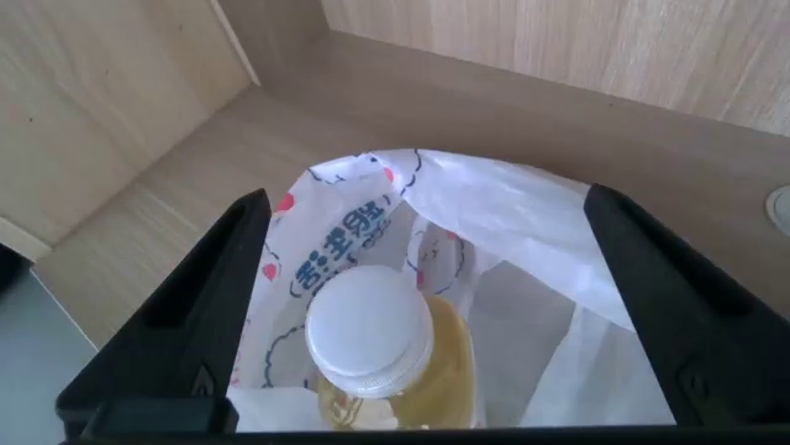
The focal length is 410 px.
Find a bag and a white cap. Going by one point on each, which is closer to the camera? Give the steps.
Bag: at (470, 221), depth: about 27.3 cm
White cap: at (368, 329), depth: about 11.4 cm
Comparison: 11.4 < 27.3
Closer: white cap
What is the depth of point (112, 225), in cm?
42.3
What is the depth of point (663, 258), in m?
0.086
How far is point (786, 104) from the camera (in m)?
0.324
